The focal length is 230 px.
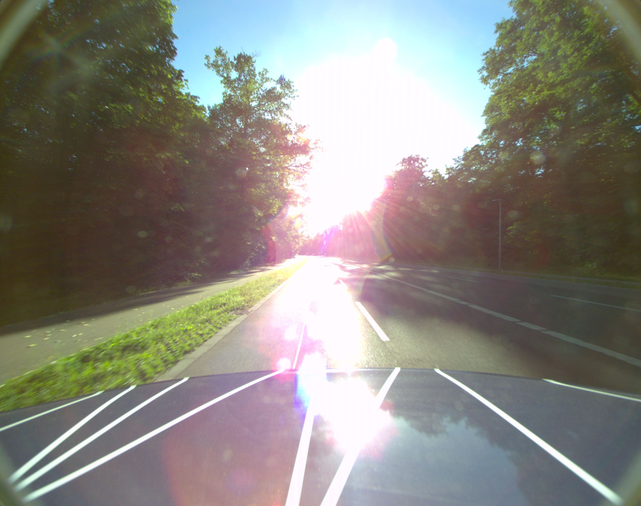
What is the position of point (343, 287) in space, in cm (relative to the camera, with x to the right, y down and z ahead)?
(105, 152, 1067)

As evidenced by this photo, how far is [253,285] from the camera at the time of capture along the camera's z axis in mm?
11447

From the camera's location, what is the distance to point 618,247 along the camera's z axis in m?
12.5

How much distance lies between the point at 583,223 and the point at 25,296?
81.3 feet

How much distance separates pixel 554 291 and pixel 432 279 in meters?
4.93

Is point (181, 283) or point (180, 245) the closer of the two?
point (180, 245)

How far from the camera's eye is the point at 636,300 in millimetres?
6468

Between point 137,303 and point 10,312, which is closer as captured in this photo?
point 10,312

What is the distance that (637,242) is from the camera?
36.2 feet

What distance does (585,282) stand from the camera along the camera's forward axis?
986 centimetres

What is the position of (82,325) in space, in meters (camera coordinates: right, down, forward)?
(-5.92, 1.73, 5.56)

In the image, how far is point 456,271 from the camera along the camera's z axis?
1619 cm

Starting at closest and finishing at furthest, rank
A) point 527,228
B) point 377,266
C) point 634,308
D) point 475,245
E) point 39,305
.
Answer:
point 634,308 < point 39,305 < point 527,228 < point 377,266 < point 475,245

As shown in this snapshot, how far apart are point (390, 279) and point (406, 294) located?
4.69 metres

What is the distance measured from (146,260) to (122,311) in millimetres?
4139

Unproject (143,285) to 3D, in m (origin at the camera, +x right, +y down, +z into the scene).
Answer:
(-7.45, 1.25, 9.39)

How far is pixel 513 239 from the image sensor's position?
19704 mm

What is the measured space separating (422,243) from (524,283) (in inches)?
1124

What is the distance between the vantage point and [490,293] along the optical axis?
8167 mm

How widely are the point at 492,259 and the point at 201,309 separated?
23.3 m

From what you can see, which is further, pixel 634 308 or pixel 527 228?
pixel 527 228

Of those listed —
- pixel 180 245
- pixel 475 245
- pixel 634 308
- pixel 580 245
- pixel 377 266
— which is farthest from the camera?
pixel 475 245

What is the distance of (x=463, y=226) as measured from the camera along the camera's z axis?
32.0 metres
